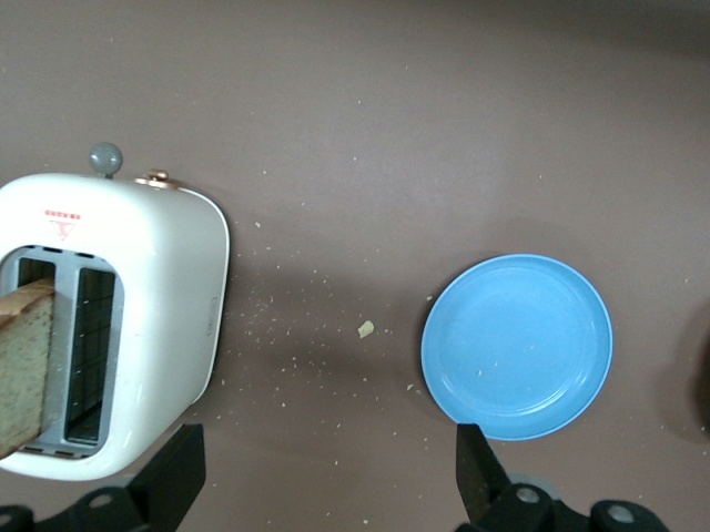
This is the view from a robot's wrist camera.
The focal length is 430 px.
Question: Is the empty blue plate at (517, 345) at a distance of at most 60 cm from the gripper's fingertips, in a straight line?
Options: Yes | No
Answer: Yes

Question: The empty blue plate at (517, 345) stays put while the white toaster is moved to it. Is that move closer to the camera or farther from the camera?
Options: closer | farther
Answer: farther

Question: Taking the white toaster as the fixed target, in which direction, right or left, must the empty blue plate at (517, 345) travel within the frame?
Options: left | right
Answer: left

